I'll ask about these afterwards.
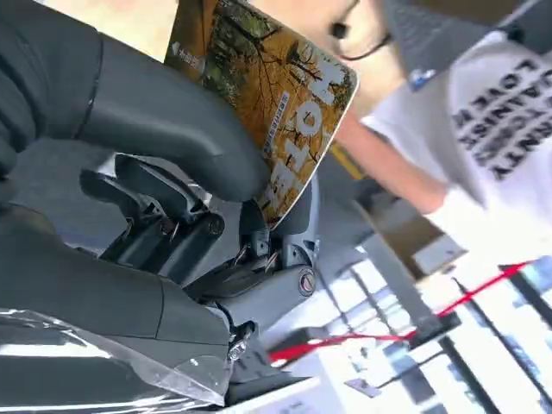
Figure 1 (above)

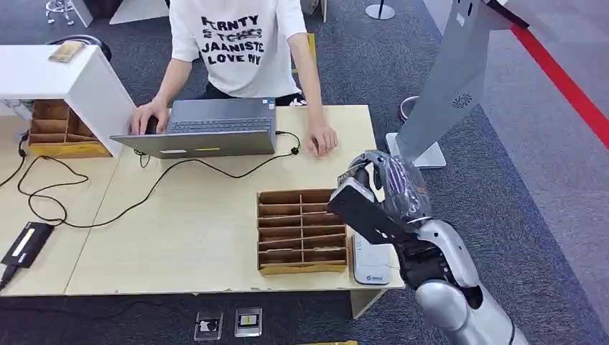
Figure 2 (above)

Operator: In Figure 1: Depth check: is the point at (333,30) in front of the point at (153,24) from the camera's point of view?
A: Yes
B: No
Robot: B
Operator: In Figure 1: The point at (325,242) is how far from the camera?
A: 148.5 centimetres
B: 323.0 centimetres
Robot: B
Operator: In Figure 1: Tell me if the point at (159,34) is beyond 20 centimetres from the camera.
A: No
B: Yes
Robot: B
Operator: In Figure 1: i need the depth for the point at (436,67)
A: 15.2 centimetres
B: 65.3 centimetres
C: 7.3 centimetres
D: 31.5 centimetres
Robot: B
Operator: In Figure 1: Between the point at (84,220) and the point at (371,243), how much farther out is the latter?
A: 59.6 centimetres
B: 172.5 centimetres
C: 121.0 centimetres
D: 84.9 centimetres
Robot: B
